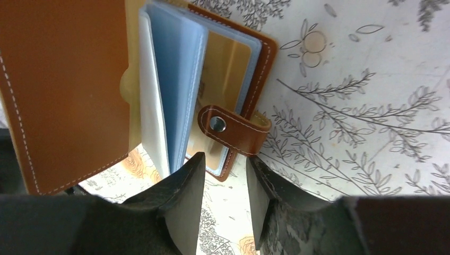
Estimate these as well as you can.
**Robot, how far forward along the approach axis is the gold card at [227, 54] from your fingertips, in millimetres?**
22

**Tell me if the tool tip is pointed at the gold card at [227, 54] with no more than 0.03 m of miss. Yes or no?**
No

